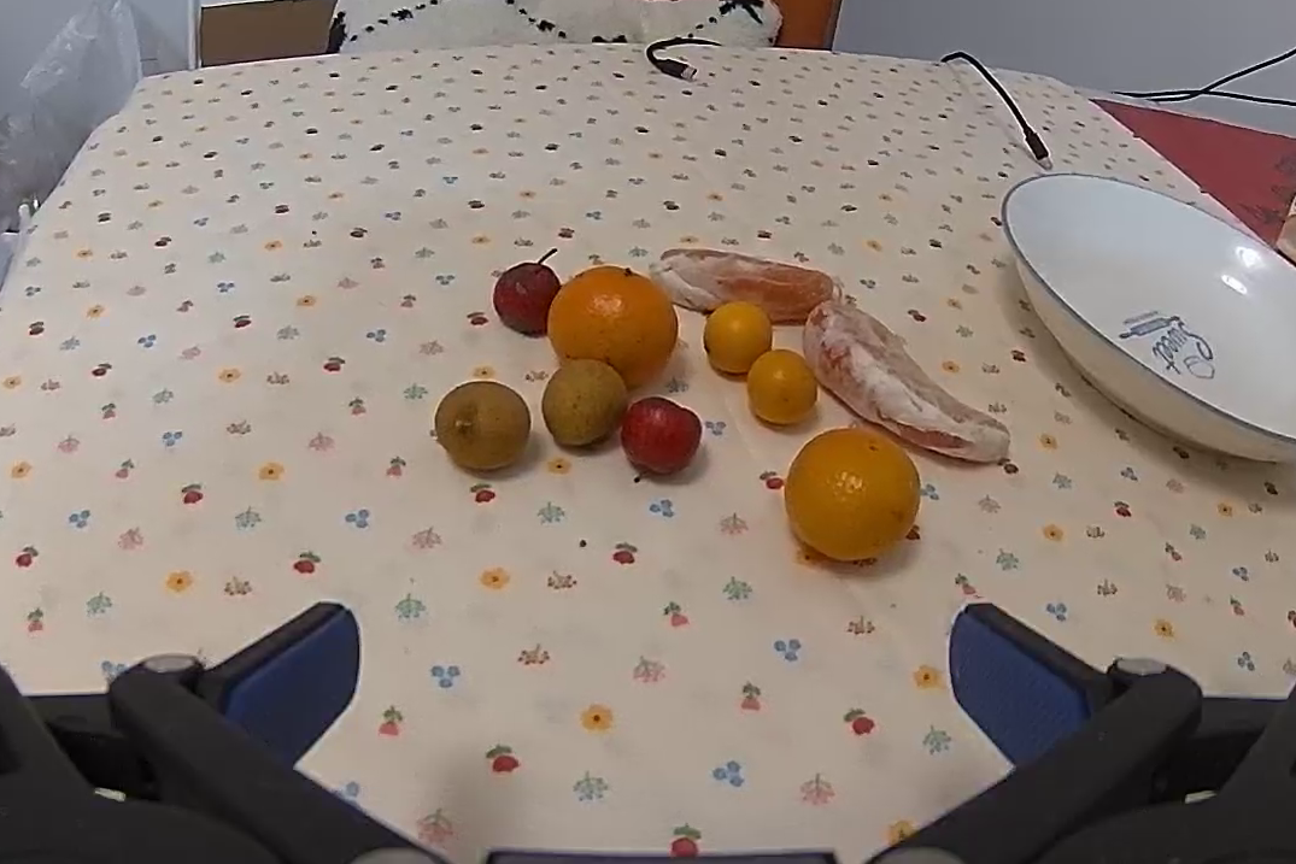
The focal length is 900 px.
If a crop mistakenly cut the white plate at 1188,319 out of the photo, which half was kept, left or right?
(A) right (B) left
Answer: B
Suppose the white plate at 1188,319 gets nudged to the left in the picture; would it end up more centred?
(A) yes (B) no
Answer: A
